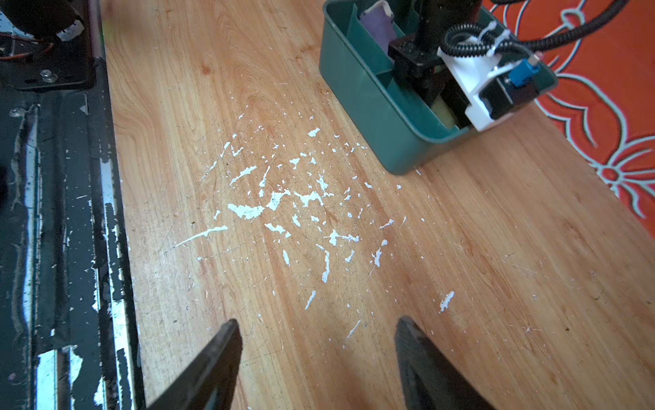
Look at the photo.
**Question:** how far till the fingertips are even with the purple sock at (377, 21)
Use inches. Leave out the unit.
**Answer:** 13.9

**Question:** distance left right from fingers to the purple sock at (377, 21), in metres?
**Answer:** 0.091 right

